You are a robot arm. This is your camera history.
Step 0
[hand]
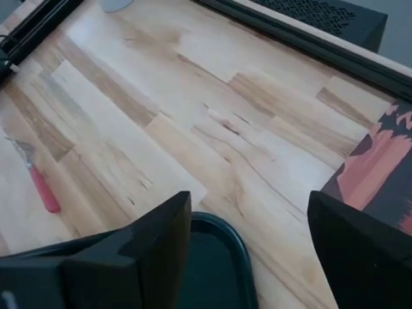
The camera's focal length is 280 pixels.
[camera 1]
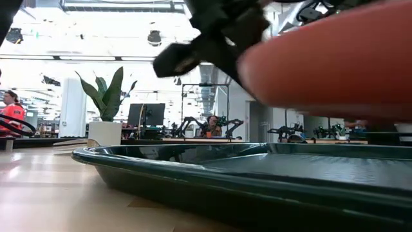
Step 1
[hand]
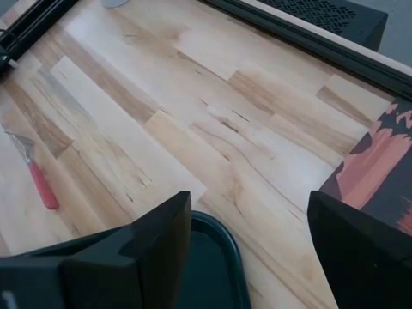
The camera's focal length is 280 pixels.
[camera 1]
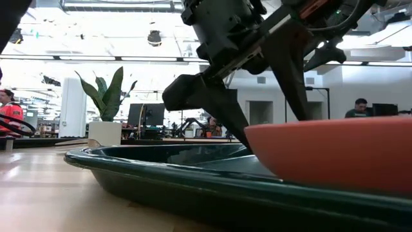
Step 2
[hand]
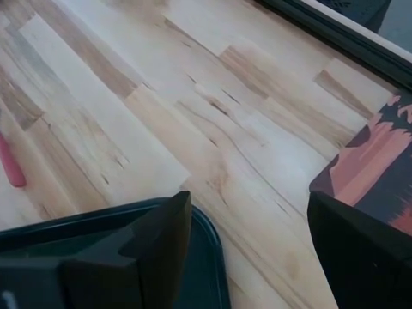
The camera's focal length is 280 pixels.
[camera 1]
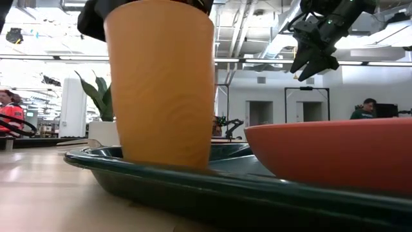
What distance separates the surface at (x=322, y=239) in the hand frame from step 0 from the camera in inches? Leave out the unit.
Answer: 3.5
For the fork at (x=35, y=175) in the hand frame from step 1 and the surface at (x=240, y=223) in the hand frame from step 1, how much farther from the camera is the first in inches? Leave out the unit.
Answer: 5.1
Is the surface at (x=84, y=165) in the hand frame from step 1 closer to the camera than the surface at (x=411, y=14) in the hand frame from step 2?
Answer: Yep.
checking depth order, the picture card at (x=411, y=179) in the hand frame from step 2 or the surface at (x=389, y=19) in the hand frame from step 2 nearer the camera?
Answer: picture card at (x=411, y=179) in the hand frame from step 2
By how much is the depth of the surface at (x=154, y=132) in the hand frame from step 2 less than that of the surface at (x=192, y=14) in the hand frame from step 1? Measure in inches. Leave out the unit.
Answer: 5.1
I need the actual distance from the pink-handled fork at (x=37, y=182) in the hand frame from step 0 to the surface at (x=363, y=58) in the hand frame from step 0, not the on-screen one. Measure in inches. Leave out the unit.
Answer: 19.8
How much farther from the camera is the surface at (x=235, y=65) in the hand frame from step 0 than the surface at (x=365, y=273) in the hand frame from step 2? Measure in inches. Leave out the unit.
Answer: 13.9
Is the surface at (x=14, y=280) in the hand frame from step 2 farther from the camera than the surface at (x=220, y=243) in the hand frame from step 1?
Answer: Nope.
